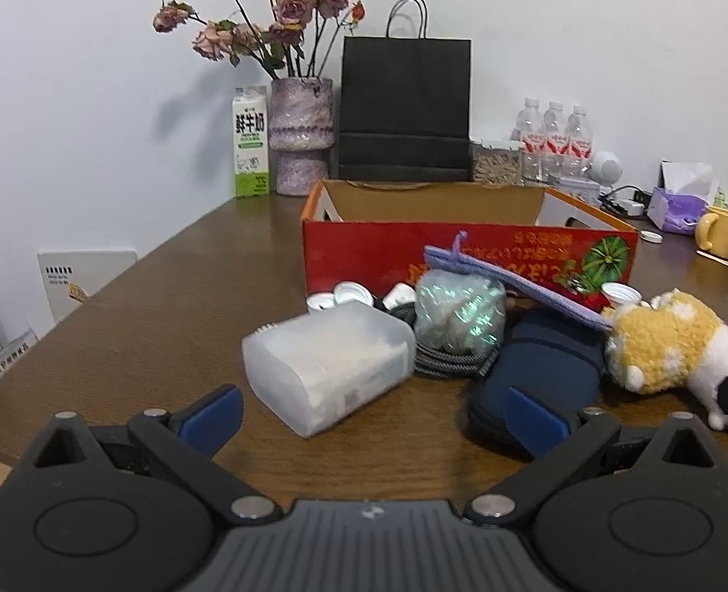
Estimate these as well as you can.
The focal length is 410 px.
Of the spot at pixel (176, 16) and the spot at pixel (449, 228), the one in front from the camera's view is the spot at pixel (449, 228).
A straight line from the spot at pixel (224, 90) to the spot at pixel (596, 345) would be 911 mm long.
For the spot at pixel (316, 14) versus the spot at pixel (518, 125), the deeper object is the spot at pixel (518, 125).
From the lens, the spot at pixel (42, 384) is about 238 mm away.
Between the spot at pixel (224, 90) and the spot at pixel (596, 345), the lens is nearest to the spot at pixel (596, 345).
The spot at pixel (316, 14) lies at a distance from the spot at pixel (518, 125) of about 492 mm.
